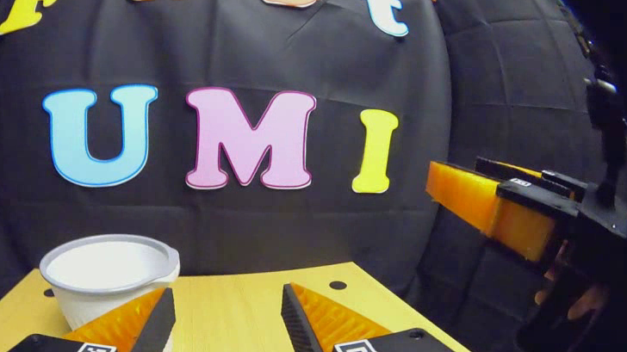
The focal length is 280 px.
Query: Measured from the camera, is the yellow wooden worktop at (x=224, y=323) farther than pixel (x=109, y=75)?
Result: Yep.
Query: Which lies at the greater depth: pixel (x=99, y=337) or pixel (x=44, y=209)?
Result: Pixel (x=44, y=209).
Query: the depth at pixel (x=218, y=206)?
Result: Approximately 644 mm.
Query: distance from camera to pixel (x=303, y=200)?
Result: Approximately 739 mm.
